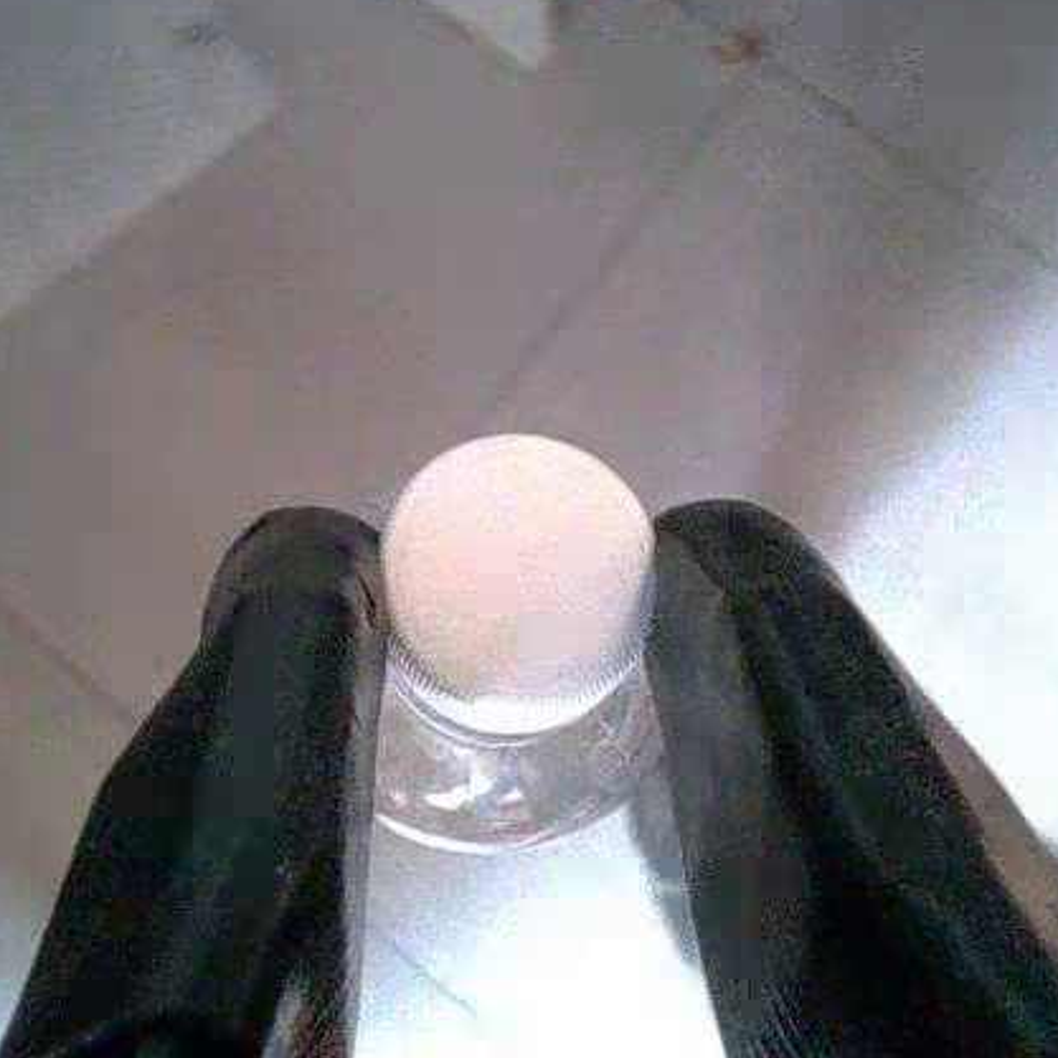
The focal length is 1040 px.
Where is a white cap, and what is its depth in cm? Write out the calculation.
Position in the image: (518, 544)
Opposite edges: (517, 435), (517, 731)
Size in pixels = 731 - 435 = 296 px
Real size ~ 2.8 cm
Depth = focal length * real size / size in pixels = 1040 * 2.8 / 296 = 9.8 cm
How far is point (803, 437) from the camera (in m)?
0.619
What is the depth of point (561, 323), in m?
0.641
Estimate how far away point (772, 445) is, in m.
0.619
